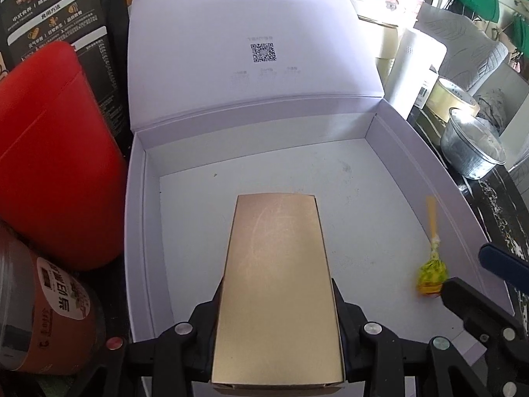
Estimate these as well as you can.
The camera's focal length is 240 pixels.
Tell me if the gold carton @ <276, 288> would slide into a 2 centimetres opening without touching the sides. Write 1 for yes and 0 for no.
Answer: 0
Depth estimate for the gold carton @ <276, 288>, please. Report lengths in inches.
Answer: 3.5 inches from the camera.
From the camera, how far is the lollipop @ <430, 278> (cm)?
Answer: Around 13.6 centimetres.
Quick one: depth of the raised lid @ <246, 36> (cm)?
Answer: The depth is 15.2 centimetres.
